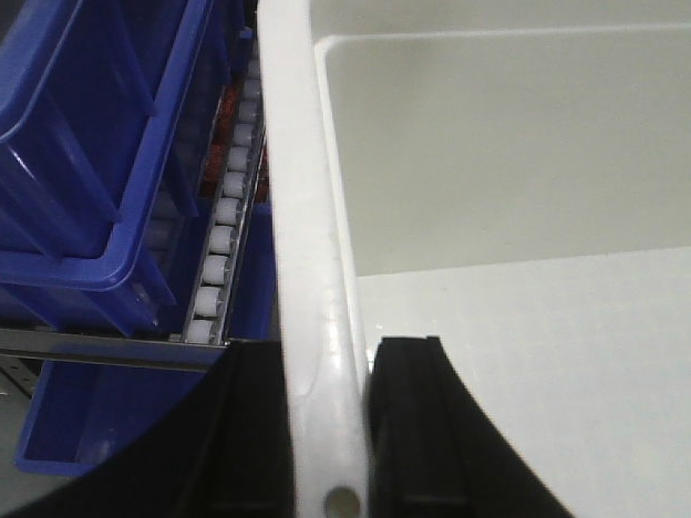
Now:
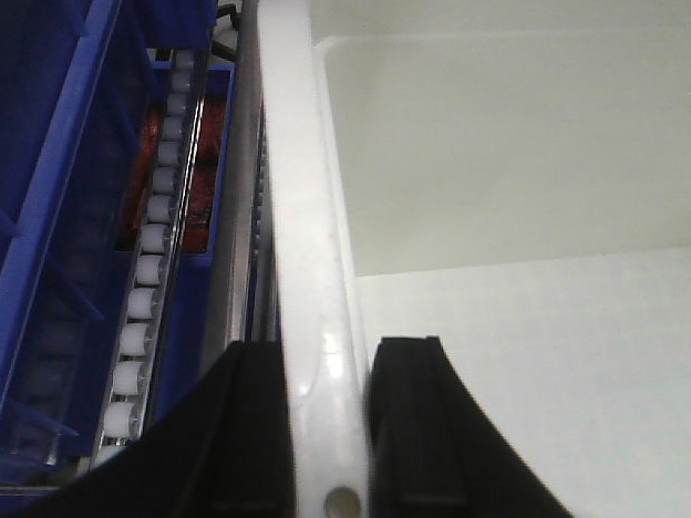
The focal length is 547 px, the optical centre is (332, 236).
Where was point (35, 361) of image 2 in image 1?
[153, 230]
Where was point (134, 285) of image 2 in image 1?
[221, 196]
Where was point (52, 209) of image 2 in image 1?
[177, 103]
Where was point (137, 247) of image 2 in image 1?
[224, 166]
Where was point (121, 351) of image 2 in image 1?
[210, 247]
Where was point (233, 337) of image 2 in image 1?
hidden
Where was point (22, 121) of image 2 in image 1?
[158, 30]
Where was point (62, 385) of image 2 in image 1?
[167, 261]
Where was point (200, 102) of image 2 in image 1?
hidden
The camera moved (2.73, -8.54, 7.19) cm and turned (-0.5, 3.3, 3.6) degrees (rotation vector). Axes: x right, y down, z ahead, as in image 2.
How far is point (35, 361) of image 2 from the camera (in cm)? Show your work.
Same point in image 1: (153, 230)
Lens distortion: small
With the camera's turn undone = (153, 230) rotated by (0.5, -3.3, -3.6) degrees = (117, 238)
Disparity in y = 238 - 361 = -123 px
Pixels from centre = 238 - 236 = 2 px
Depth = (focal length × move down - pixels from centre × move ahead) / disparity = (547 × (-8.54) - 2 × 7.19) / (-123) = (-4671.38 - 14.38) / (-123) = -4685.76 / (-123) = 38.1 cm
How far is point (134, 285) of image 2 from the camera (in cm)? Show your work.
Same point in image 1: (221, 196)
Lens distortion: small
With the camera's turn undone = (221, 196) rotated by (0.5, -3.3, -3.6) degrees = (185, 199)
Disparity in y = 199 - 285 = -86 px
Pixels from centre = 199 - 236 = -37 px
Depth = (focal length × move down - pixels from centre × move ahead) / disparity = (547 × (-8.54) - (-37) × 7.19) / (-86) = (-4671.38 - (-266.03)) / (-86) = -4405.35 / (-86) = 51.2 cm
